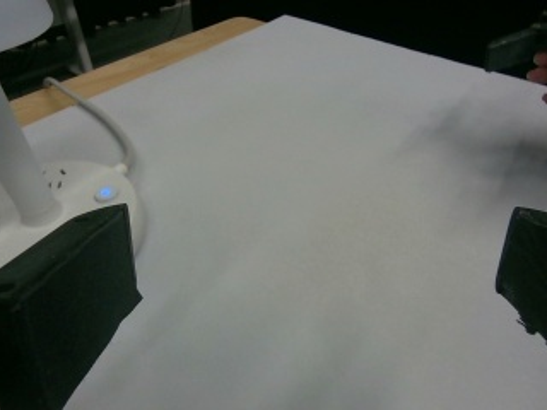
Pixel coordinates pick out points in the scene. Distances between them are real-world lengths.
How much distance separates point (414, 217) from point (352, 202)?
5.0 cm

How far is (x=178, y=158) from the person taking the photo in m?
0.335

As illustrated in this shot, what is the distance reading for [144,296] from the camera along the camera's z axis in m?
0.233

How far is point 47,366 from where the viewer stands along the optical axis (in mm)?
62

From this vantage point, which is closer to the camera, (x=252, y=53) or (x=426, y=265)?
(x=426, y=265)

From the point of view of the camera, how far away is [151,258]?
0.253 m

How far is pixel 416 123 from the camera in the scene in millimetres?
393

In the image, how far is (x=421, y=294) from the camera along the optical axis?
0.794 ft

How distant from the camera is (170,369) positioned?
20.1cm

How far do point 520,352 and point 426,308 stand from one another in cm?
5.6

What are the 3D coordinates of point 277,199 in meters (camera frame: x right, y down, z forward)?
(0.004, -0.005, 0.301)

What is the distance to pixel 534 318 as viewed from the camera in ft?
0.250

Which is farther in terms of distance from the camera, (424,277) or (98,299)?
(424,277)

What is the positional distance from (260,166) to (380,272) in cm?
14.0

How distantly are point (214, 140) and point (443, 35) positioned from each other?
54.9cm

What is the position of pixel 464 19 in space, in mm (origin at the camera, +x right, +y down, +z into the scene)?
(336, -327, 643)

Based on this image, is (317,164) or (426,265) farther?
(317,164)

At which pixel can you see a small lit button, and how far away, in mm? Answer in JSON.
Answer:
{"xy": [105, 195], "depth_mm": 251}
